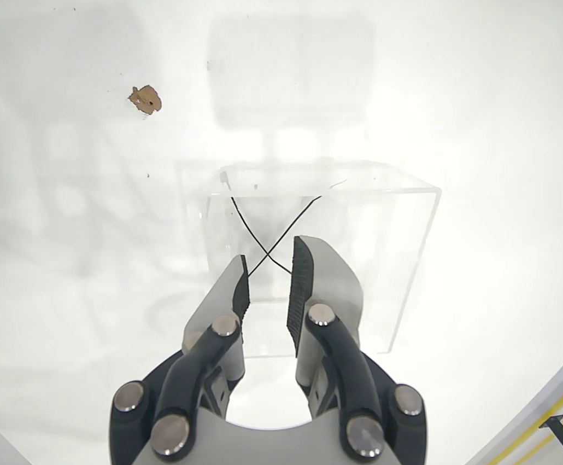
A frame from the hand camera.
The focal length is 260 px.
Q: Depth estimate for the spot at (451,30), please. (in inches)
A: Somewhere near 4.4 in.
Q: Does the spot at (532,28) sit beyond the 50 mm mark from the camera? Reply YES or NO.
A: YES
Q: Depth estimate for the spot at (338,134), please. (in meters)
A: The spot at (338,134) sits about 0.130 m away.
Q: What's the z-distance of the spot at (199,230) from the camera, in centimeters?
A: Estimated at 15.0 cm.
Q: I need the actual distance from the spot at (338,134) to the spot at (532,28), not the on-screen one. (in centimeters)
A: About 9.9 cm.
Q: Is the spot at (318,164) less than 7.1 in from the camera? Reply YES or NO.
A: YES
